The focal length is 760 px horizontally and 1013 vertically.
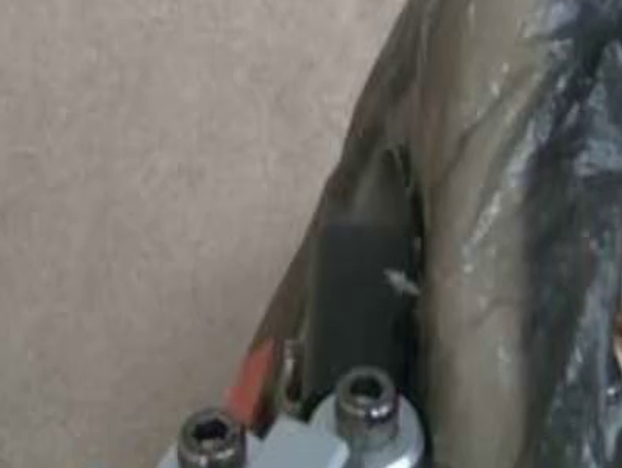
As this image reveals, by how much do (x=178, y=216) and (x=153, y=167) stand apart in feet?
0.083

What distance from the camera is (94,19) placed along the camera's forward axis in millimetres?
426

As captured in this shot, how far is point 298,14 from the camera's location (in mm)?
423

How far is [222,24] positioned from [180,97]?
0.135ft

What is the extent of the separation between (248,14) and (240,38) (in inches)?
0.47

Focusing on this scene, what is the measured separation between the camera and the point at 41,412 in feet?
1.211

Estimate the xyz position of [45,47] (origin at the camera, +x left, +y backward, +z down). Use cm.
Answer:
(14.7, -42.1, -7.8)

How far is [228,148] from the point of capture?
0.402m

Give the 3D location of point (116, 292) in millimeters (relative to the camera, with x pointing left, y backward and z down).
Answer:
(97, -382, 22)

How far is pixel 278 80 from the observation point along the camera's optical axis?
41.2 cm

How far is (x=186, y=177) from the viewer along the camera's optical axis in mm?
397

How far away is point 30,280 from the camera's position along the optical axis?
383mm

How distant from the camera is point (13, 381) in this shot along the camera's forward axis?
0.370 m

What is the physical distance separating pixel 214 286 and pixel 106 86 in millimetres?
105

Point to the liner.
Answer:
(513, 152)
